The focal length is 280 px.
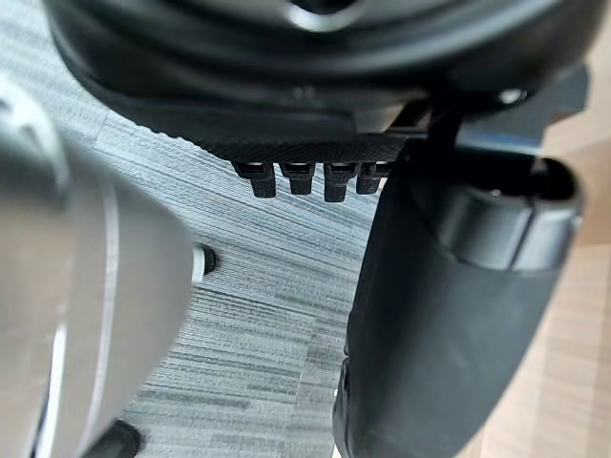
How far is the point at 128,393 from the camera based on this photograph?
15.3cm

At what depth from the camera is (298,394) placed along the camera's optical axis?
59.6 cm

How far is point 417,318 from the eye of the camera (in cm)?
5.0

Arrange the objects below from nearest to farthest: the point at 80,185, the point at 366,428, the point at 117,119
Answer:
the point at 366,428 < the point at 80,185 < the point at 117,119

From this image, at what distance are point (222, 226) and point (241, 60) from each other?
0.537m

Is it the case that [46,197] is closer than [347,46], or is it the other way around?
[347,46]

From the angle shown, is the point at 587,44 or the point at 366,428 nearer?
the point at 587,44

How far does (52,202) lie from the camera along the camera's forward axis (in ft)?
0.333

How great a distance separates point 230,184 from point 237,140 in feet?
1.718

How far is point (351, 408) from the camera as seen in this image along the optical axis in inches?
2.73

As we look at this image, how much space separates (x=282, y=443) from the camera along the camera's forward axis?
0.577m

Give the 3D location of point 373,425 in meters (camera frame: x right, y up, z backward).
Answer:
(0.012, -0.040, -0.062)

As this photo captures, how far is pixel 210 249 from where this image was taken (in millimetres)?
540

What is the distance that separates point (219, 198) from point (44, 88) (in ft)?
1.025

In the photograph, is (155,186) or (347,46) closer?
(347,46)

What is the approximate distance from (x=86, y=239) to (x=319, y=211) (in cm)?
53.1

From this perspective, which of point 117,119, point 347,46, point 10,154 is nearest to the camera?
point 347,46

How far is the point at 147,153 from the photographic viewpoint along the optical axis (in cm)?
50.4

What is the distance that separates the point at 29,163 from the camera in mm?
94

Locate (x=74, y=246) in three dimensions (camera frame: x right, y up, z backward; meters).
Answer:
(-0.095, -0.001, -0.111)

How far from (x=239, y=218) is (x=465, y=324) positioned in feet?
1.806

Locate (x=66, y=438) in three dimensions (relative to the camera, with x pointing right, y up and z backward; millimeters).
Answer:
(-100, -78, -111)

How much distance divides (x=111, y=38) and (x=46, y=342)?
111 millimetres
